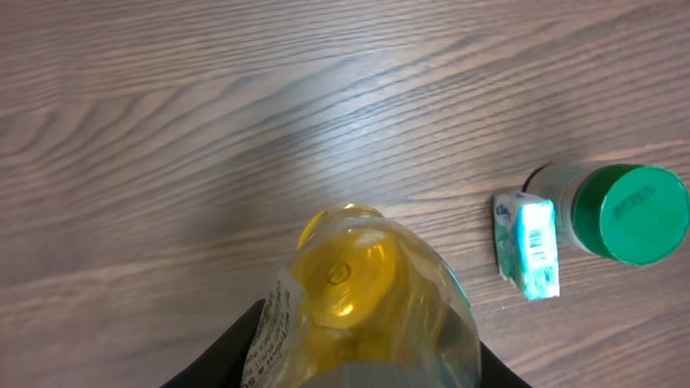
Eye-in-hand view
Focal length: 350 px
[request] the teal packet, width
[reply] 4.7 cm
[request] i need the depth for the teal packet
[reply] 25.2 cm
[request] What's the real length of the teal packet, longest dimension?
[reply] 8.0 cm
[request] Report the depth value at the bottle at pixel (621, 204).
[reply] 22.3 cm
